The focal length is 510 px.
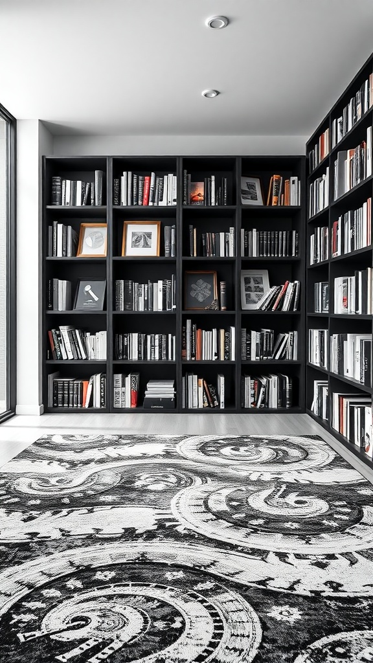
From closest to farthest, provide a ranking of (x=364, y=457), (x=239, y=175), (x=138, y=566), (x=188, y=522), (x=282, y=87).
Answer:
(x=138, y=566) < (x=188, y=522) < (x=364, y=457) < (x=282, y=87) < (x=239, y=175)

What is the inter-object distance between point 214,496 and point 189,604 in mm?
955

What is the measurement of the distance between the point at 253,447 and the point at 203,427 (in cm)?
72

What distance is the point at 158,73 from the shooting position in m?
3.65

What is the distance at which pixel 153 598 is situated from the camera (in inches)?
65.9

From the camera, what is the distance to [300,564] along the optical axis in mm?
1904

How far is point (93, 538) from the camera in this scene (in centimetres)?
212

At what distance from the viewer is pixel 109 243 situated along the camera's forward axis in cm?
478

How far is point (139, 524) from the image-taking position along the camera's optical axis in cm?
224

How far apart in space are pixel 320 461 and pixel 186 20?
2755mm

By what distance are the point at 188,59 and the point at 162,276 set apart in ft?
6.98

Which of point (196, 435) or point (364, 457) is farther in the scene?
point (196, 435)

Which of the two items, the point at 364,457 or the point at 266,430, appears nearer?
the point at 364,457

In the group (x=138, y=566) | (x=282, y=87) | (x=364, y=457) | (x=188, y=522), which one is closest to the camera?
(x=138, y=566)

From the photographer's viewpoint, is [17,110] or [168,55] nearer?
[168,55]

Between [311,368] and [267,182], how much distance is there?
187cm

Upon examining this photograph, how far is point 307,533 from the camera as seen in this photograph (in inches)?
85.4

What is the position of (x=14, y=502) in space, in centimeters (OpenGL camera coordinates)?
(-84, -84, -251)

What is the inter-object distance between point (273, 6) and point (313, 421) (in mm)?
3099

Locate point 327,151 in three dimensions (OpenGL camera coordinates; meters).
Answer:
(1.13, 1.45, -4.11)

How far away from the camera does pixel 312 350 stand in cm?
455

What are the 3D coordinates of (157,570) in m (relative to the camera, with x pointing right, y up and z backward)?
(-0.10, -0.87, -1.86)

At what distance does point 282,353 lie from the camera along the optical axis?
4.80 metres
